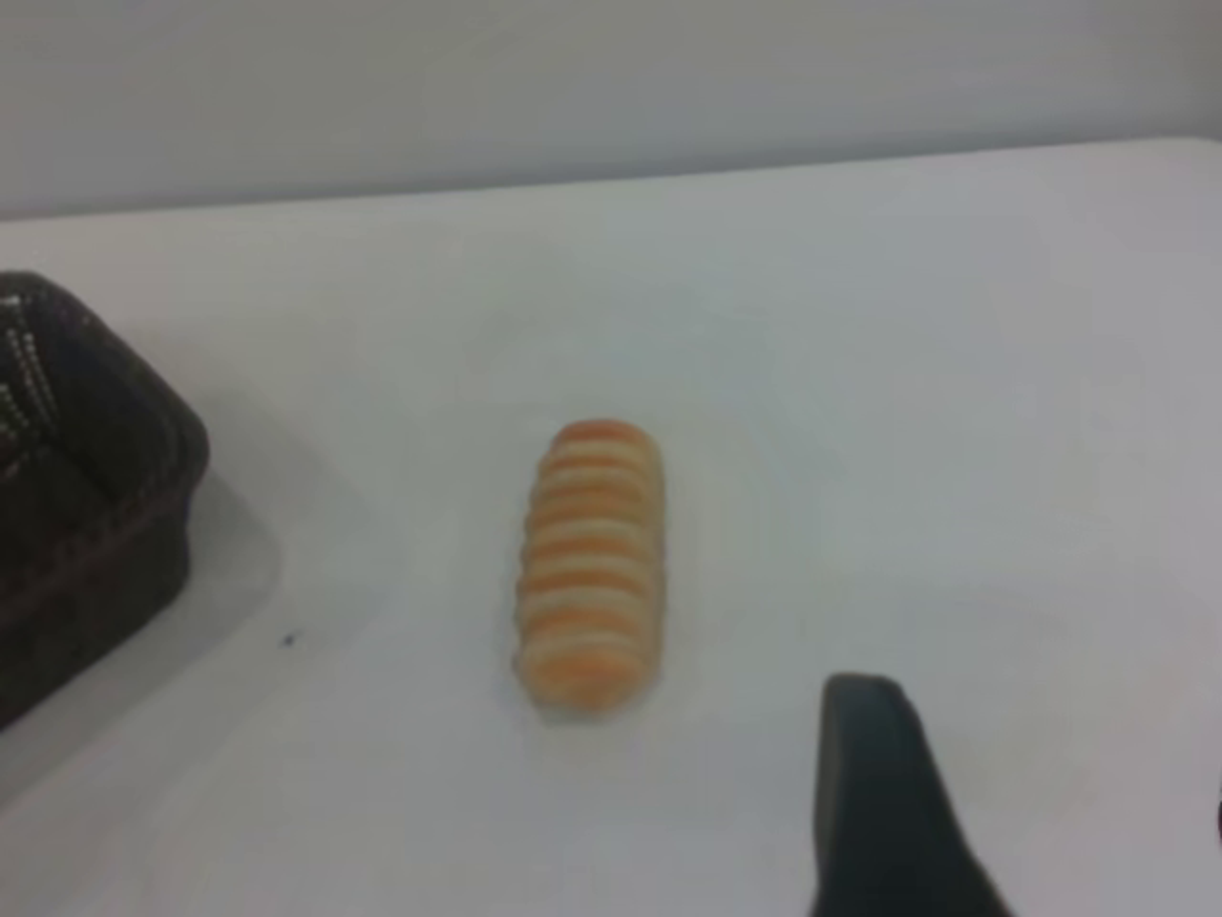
Q1. the move from the bread at column 592, row 587 to the basket at column 104, row 449 in camera left/right, up/down, forward/back?
A: left 23.3 centimetres, up 5.9 centimetres, forward 7.0 centimetres B: right 23.3 centimetres, up 5.9 centimetres, forward 7.0 centimetres C: right 23.3 centimetres, down 5.9 centimetres, forward 7.0 centimetres D: left 23.3 centimetres, down 5.9 centimetres, forward 7.0 centimetres
A1. A: left 23.3 centimetres, up 5.9 centimetres, forward 7.0 centimetres

Q2. Quick one: the bread narrower than 8 centimetres?
A: No B: Yes
A2. B: Yes

